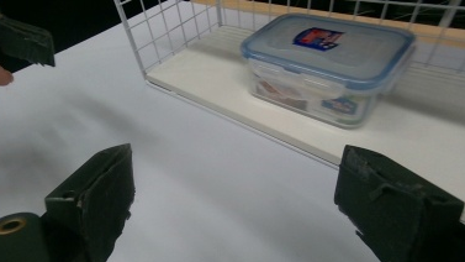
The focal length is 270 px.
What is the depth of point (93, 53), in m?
0.438
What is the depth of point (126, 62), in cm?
40.0
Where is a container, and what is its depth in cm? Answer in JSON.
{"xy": [325, 63], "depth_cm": 20.2}
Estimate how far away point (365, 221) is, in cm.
8.3
